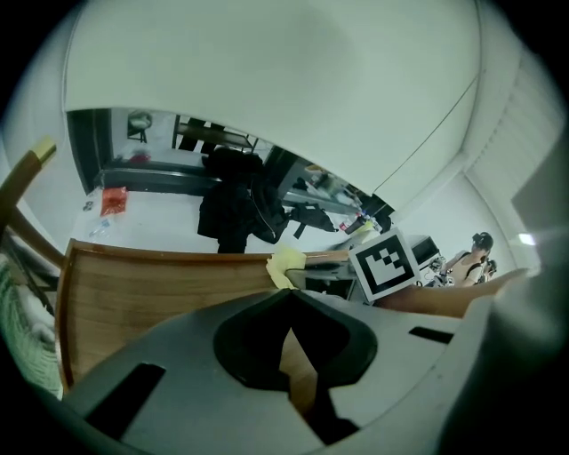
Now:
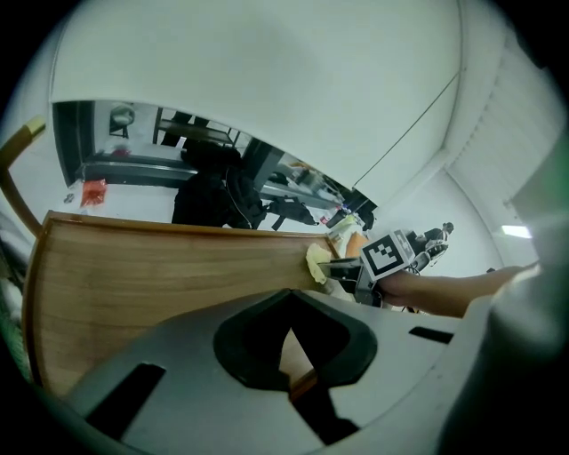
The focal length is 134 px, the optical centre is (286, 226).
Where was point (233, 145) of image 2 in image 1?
[252, 149]
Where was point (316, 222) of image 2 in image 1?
[336, 229]
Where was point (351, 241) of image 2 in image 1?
hidden
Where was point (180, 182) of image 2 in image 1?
[203, 190]
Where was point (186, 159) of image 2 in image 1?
[208, 166]
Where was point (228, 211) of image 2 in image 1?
[253, 222]
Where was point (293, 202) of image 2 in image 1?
[314, 209]
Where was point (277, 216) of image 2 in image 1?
[299, 223]
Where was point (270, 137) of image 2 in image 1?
[297, 147]
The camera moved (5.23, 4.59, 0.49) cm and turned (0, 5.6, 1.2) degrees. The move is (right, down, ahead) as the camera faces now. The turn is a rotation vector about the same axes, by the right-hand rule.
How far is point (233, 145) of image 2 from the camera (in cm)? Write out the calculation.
Same point in image 1: (252, 149)
Lens distortion: too large to triangulate
Depth ~ 107.6 cm
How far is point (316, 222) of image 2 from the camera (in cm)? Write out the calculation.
Same point in image 1: (336, 229)
Lens distortion: small
Corrected for the turn = (336, 229) rotated by (0, -5.6, -1.2) degrees = (322, 228)
Disparity in x = 322 - 316 = 6 px, too small to triangulate
Depth ~ 107.6 cm
